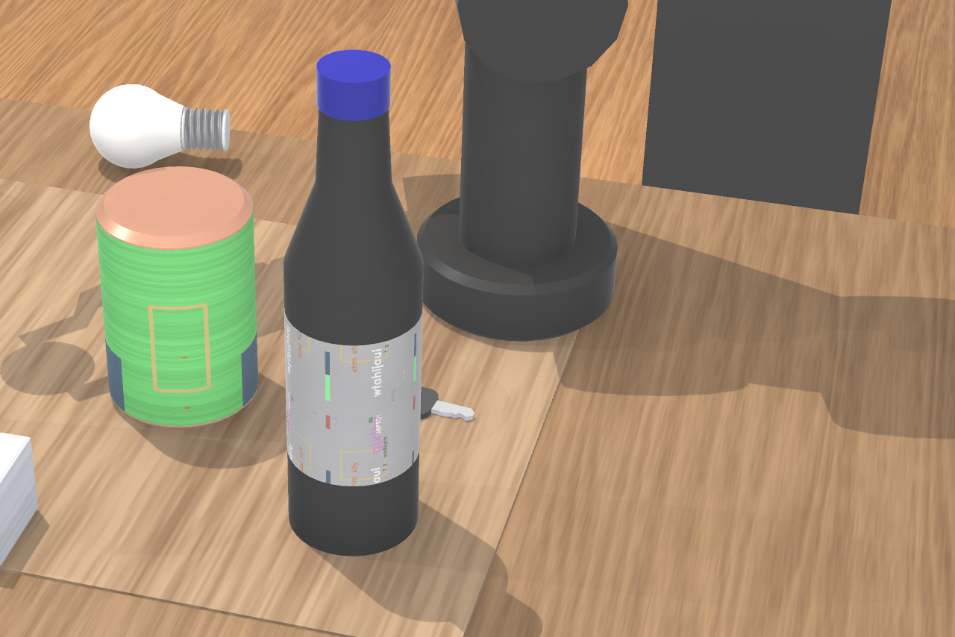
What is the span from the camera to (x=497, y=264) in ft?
3.583

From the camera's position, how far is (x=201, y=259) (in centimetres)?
96.7

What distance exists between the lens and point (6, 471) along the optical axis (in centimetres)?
92.1

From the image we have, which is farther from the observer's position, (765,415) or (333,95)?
(765,415)

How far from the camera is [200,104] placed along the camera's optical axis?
2975mm

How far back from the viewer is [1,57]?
3.078m

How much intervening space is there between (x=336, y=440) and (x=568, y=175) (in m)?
0.235

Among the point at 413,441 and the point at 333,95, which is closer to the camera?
the point at 333,95

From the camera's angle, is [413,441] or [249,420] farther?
[249,420]

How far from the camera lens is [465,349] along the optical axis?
3.567 feet

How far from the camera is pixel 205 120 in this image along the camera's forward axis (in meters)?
1.222

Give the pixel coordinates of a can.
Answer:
(178, 296)

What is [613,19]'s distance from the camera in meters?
1.004

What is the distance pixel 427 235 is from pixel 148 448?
201 millimetres

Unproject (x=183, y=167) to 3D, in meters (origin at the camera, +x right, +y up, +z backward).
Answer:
(-0.143, 0.073, -1.015)

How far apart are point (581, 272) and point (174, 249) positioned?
23.2 centimetres

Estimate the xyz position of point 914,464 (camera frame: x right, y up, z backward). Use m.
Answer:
(0.213, -0.071, -1.019)

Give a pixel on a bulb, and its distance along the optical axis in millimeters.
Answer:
[152, 127], 1211 millimeters

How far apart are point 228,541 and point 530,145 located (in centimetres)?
25.6
